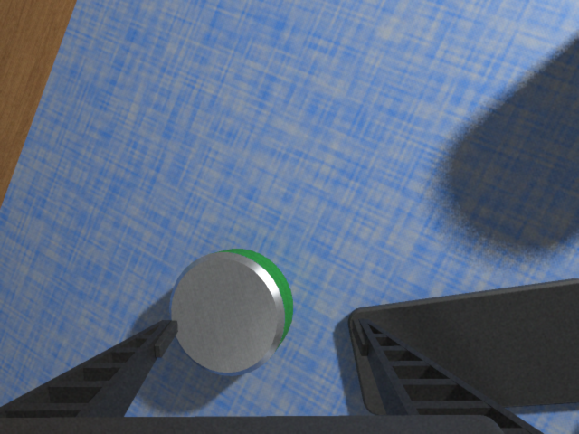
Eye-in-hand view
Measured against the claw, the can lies left.
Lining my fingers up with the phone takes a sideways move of 0.14m right.
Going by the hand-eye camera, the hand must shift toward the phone down.
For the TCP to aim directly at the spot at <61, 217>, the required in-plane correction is 0.19m left and 0.01m up.
